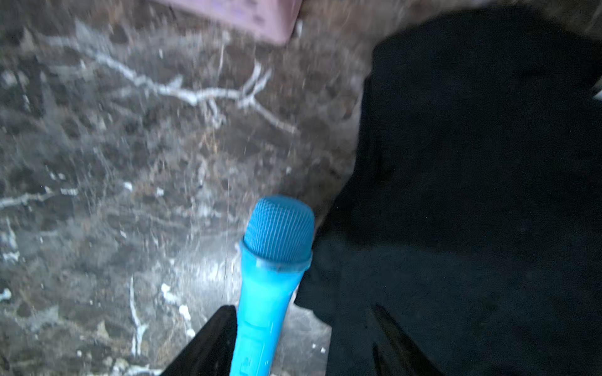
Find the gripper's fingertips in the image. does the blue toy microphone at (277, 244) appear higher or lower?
higher
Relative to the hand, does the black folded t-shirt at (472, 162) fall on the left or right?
right
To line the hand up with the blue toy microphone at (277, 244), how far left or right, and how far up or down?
1.3 centimeters left; 0.9 centimeters up
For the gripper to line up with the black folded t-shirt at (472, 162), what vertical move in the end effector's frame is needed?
4.3 centimeters up
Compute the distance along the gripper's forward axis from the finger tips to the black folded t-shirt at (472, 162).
approx. 6.9 centimeters
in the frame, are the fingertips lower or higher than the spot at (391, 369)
higher
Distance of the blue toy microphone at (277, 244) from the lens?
approx. 12.1 centimeters
